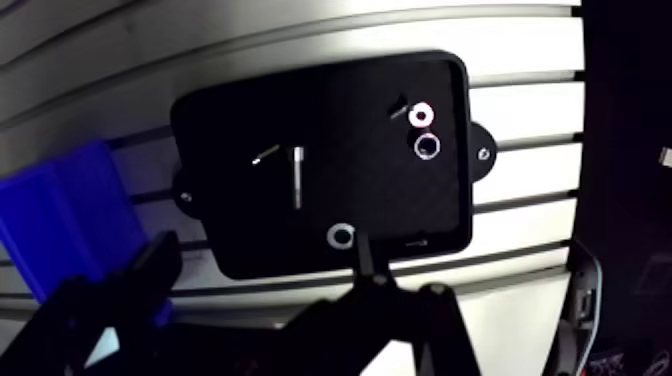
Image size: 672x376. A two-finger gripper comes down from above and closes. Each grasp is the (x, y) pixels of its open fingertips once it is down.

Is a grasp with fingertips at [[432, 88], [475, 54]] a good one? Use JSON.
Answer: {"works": true}

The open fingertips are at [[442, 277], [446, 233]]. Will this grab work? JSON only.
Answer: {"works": false, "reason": "off_balance"}

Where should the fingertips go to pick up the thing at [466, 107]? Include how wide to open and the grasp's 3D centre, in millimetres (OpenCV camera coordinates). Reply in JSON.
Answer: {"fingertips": [[328, 276], [329, 251]], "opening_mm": 25, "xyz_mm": [-2, 52, 302]}

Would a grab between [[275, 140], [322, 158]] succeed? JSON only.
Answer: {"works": true}

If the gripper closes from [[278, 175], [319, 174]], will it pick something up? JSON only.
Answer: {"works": true}

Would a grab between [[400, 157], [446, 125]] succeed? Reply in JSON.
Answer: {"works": true}

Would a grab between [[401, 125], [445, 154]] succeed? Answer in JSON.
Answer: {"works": true}

